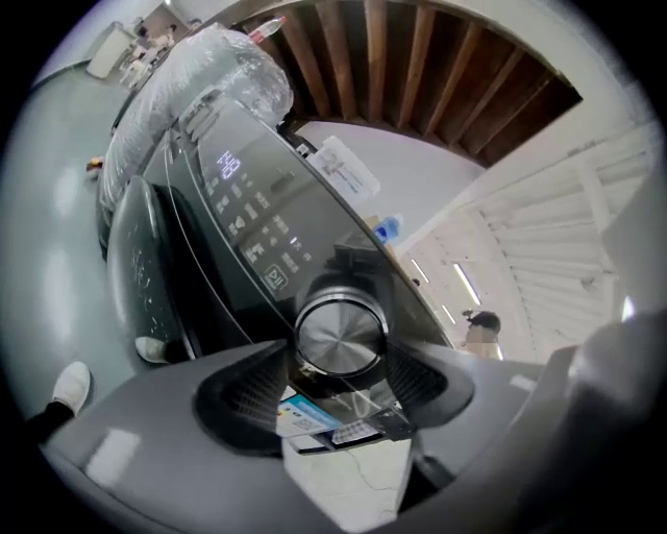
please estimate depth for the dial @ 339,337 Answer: Approximately 0.110 meters.
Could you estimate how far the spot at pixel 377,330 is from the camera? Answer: The spot at pixel 377,330 sits about 0.110 meters away.
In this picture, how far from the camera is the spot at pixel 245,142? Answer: About 0.113 meters.
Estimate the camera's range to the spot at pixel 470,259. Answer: Somewhere near 2.698 meters.
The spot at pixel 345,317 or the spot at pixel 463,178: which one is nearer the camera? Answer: Closer: the spot at pixel 345,317
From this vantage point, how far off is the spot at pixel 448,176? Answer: It's 1.358 meters away.
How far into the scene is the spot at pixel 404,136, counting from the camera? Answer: Looks like 1.317 meters.
